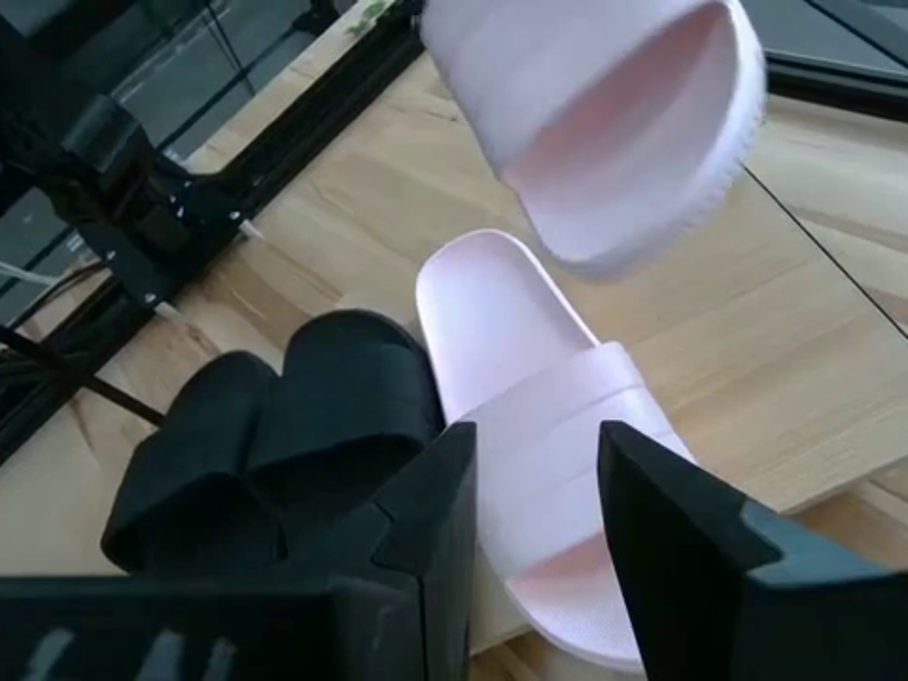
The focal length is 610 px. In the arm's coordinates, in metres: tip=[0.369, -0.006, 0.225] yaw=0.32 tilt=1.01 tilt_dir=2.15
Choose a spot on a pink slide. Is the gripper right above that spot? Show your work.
Pink slide: at (608, 87)
Going straight down, the gripper lands at: (698, 640)
Error right in the picture ≈ 0.019 m, after correcting for the viewing angle (in raw pixels, the point is left of the landing spot)
Error up in the picture ≈ 0.143 m
Picture right, in the arm's axes = (cos(yaw), sin(yaw)) = (cos(0.32), sin(0.32)) = (0.949, 0.315)
Picture up, in the arm's axes = (-sin(yaw), cos(yaw)) = (-0.315, 0.949)
Move = error right * picture right + error up * picture up = 0.019 * (0.949, 0.315) + 0.143 * (-0.315, 0.949) = (-0.027, 0.142) m
New position = tip + move = (0.369, -0.006) + (-0.027, 0.142) = (0.342, 0.136) m
Length of the move = sqrt((-0.027)^2 + 0.142^2) = 0.145 m
Lined up (within 0.02 m)? 0.145 >= 0.02, so no
